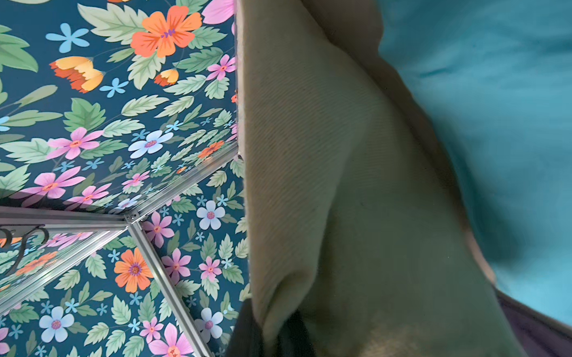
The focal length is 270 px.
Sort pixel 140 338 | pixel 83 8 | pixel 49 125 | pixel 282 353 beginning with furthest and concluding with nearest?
pixel 140 338
pixel 49 125
pixel 83 8
pixel 282 353

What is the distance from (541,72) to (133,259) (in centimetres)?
91.6

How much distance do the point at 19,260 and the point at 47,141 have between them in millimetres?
360

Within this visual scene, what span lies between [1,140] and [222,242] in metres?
0.627

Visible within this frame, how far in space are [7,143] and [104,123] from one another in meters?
0.106

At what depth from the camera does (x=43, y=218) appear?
419 millimetres

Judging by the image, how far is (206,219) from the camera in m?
0.834

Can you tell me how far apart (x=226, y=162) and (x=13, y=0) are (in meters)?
0.693

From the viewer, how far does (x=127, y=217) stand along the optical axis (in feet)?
2.451

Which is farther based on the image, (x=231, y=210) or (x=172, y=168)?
(x=231, y=210)

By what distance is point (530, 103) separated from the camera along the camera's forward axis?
2.87 inches

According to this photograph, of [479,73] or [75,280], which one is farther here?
[75,280]

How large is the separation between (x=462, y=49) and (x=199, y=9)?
0.928 feet

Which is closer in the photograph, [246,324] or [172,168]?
[246,324]

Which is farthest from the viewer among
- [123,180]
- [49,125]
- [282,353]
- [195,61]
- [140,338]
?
[140,338]

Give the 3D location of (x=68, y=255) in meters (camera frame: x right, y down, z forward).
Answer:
(-0.610, 0.202, 0.714)

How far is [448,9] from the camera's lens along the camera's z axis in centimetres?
7.0

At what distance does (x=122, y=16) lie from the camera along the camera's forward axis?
0.743ft

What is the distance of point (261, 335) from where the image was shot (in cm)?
7.4

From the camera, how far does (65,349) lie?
0.729 metres

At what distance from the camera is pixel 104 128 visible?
14.14 inches

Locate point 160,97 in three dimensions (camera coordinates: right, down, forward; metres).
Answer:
(-0.187, -0.112, 0.379)

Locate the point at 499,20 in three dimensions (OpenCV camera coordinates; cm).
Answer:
(4.8, -3.4, 6.5)
